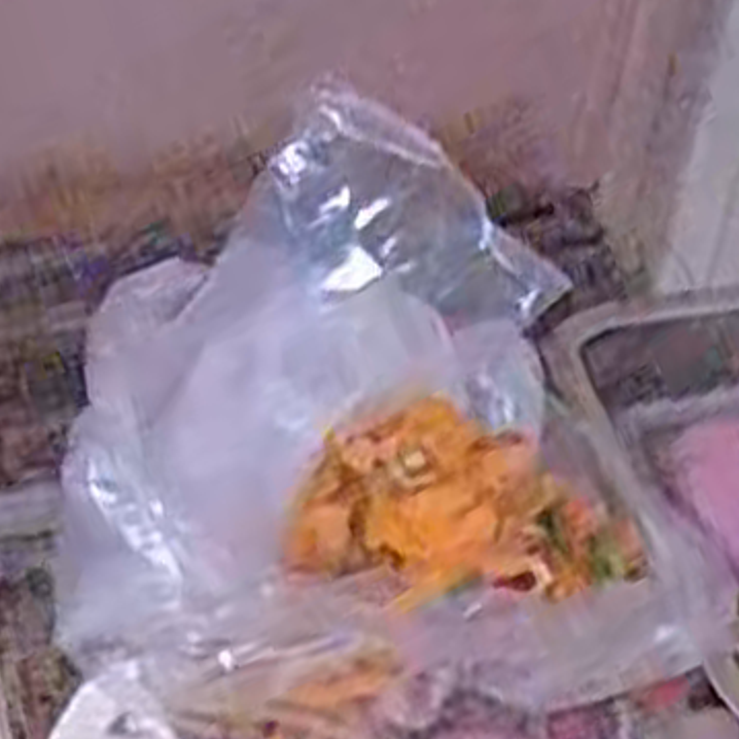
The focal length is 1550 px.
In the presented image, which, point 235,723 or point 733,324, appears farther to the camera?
point 733,324

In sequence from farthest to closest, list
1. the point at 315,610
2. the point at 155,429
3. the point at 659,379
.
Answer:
the point at 659,379, the point at 155,429, the point at 315,610

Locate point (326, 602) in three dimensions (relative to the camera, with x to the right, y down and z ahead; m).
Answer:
(-0.015, 0.082, 0.542)

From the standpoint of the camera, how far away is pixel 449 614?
547 mm

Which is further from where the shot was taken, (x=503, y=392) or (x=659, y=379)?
(x=659, y=379)

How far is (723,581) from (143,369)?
25.0 cm

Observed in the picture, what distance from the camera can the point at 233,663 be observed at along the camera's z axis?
56.1 centimetres

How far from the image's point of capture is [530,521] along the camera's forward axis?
1.825ft

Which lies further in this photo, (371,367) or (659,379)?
(659,379)

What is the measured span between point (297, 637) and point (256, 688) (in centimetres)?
3.1

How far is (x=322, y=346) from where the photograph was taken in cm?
61.4

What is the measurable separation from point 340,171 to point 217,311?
0.245 feet

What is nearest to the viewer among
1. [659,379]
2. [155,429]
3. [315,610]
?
[315,610]

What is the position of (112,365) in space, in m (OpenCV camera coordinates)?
(-0.100, -0.001, 0.602)

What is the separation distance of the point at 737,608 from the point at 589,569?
0.314 ft

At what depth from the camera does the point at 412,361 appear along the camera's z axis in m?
0.61

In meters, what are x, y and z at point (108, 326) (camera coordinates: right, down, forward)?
(-0.100, -0.016, 0.594)

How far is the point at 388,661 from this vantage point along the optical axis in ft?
1.82

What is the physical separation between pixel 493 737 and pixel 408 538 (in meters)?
0.09

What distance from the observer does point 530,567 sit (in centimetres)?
54.5

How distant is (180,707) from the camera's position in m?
0.57

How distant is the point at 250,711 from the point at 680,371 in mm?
268

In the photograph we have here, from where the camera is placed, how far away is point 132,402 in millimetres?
606
